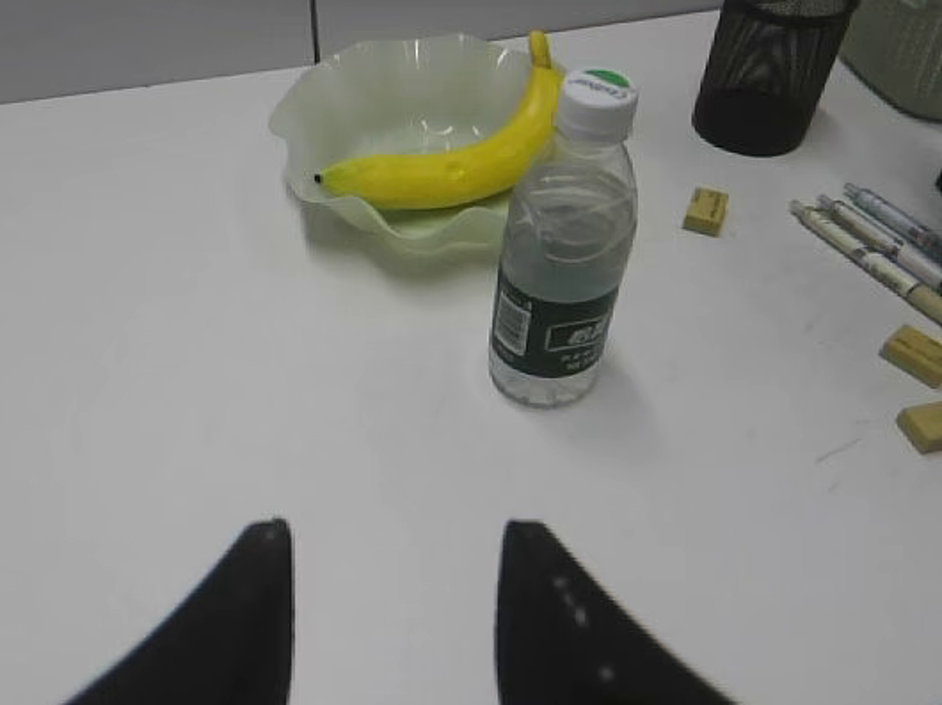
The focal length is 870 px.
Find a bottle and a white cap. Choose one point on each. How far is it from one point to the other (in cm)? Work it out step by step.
Bottle: pixel (573, 212), depth ≈ 37.3 cm
White cap: pixel (599, 96), depth ≈ 34.9 cm
Difference in the image plane ≈ 4.2 cm
Depth difference = 37.3 - 34.9 = 2.4 cm
Straight-line distance = √(difference in the image plane² + depth difference²) = √(4.2² + 2.4²) = 4.8 cm
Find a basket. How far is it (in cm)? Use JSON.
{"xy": [893, 45], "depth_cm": 63.1}
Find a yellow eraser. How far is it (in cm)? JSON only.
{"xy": [706, 205], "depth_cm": 55.4}
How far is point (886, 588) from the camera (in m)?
0.383
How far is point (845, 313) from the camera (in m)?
0.502
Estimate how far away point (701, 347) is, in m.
0.485
